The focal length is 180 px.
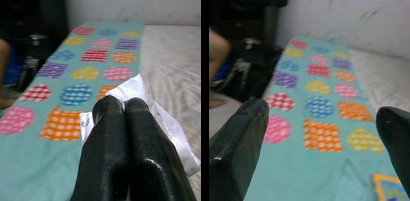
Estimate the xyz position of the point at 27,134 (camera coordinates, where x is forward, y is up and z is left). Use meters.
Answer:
(0.563, -0.102, 0.221)

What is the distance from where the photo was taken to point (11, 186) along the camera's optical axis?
438 millimetres

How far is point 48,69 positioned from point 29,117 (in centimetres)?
32.4

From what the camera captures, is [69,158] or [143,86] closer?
[143,86]

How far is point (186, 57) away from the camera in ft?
2.924

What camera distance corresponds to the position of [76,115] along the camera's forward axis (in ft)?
2.031

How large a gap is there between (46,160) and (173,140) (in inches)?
17.38

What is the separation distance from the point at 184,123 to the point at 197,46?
2.019 ft

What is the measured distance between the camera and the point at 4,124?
602mm

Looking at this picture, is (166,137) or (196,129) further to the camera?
(196,129)

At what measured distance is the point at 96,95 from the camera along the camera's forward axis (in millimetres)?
700

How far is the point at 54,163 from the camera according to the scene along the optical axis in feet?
1.566

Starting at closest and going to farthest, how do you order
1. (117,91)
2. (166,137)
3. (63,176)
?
(166,137), (117,91), (63,176)

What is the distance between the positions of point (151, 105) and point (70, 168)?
39.4 cm

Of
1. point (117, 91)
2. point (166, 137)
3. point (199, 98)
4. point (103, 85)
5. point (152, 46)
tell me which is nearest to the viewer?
point (166, 137)

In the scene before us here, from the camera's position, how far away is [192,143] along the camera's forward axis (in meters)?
0.502

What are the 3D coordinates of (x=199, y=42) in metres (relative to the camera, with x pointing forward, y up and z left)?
(1.020, 0.336, -0.569)

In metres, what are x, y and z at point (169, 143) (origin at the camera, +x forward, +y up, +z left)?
(0.064, -0.016, -0.025)

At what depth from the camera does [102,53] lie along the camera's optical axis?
0.962 m

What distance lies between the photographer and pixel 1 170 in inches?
18.65

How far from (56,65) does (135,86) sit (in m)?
0.832

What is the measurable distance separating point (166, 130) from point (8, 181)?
1.511 ft
